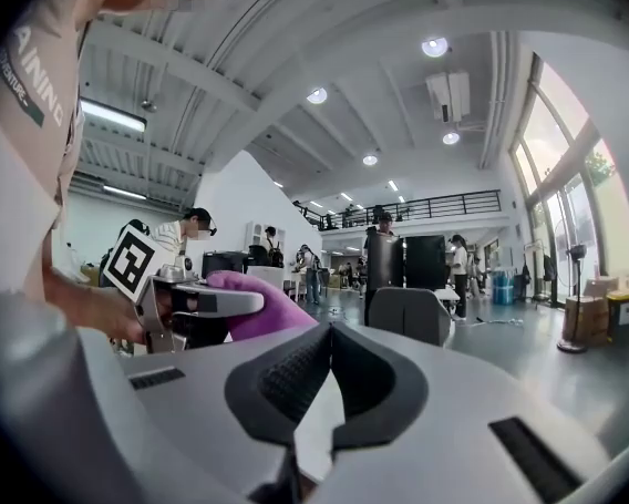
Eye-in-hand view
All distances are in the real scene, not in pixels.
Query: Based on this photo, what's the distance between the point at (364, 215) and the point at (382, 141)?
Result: It's about 123.9 inches.
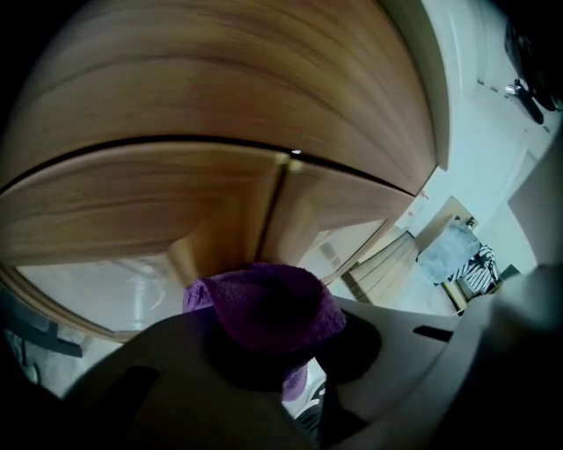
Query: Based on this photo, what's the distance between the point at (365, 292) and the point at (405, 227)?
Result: It's about 53.6 inches.
